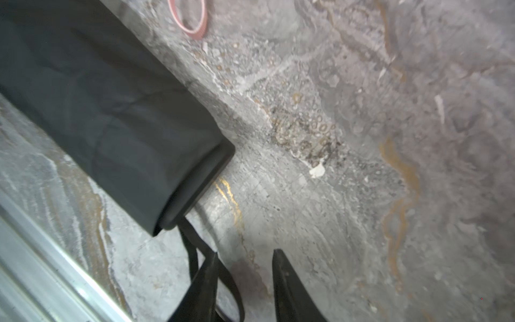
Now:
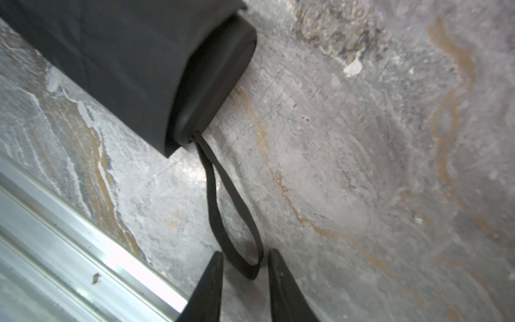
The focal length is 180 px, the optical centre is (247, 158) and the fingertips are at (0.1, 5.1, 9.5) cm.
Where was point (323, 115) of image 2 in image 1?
[292, 207]
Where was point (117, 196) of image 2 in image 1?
[112, 255]
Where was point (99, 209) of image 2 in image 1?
[96, 264]
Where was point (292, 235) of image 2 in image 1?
[262, 309]
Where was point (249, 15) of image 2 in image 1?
[234, 119]
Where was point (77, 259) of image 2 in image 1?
[71, 306]
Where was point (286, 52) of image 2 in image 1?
[262, 152]
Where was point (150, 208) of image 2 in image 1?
[139, 269]
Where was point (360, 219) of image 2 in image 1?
[321, 302]
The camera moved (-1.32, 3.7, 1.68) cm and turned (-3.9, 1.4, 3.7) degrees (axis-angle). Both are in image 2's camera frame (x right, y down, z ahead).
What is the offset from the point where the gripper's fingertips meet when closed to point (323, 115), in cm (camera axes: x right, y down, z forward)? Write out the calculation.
Same point in image 1: (292, 207)
Lens distortion: small, but non-square pixels can throw off triangulation
Depth by eye ≈ 8.8 cm
Right of the camera = (x − centre x) × depth ÷ focal length = (323 − 247) × 8.8 ÷ 180 = 3.7 cm
Down from the camera = (y − centre y) × depth ÷ focal length = (115 − 158) × 8.8 ÷ 180 = -2.1 cm
From the fingertips = (right, down, depth) − fingertips = (3.7, -2.1, 8.8) − (0.1, 5.1, 9.5) = (3.6, -7.2, -0.7) cm
Is that point where the fingertips would close? no
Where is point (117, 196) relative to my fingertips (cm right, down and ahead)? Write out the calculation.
Same point in image 1: (112, 255)
Lens distortion: small, but non-square pixels can throw off triangulation
Depth by eye ≈ 10.5 cm
Right of the camera = (x − centre x) × depth ÷ focal length = (117 − 247) × 10.5 ÷ 180 = -7.6 cm
Down from the camera = (y − centre y) × depth ÷ focal length = (196 − 158) × 10.5 ÷ 180 = 2.2 cm
From the fingertips = (right, down, depth) − fingertips = (-7.6, 2.2, 10.5) − (0.1, 5.1, 9.5) = (-7.7, -2.9, 1.0) cm
Is that point where the fingertips would close? no
